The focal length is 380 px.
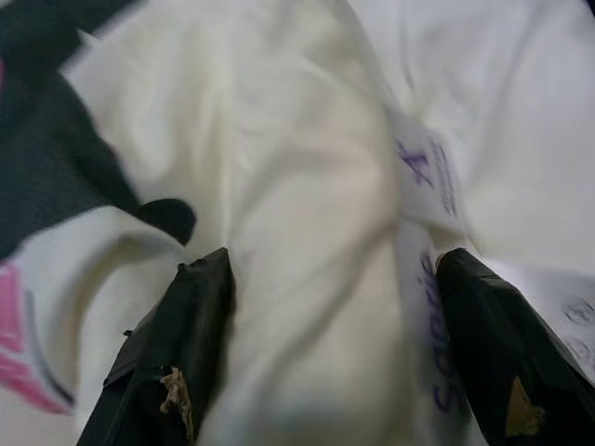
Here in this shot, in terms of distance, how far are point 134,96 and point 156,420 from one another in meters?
0.11

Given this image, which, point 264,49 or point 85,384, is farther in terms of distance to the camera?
point 264,49

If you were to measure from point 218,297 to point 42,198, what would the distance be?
60 mm

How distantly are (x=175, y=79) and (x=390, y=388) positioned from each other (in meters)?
0.12

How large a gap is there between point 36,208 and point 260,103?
6.6 cm

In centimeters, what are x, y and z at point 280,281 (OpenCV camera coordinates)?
(-0.3, 1.3, 8.0)

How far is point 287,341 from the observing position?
0.236 ft

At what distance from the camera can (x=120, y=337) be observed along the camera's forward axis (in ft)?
0.28

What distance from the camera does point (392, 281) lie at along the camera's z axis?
80mm

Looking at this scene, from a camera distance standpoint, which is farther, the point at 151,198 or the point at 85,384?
the point at 151,198

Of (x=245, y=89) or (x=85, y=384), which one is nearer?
(x=85, y=384)

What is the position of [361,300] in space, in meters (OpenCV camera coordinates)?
(0.013, 0.017, 0.077)

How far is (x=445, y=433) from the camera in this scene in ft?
0.25

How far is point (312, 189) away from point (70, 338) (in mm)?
66

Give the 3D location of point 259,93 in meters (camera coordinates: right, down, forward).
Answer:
(-0.010, -0.035, 0.108)

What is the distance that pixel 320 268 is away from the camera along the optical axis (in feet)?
0.25

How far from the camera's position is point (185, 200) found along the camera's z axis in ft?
0.39

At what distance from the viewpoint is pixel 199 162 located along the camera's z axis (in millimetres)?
121

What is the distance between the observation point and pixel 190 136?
0.12 m

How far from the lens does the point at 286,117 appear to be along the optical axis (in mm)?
98

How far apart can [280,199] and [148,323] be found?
0.127 ft
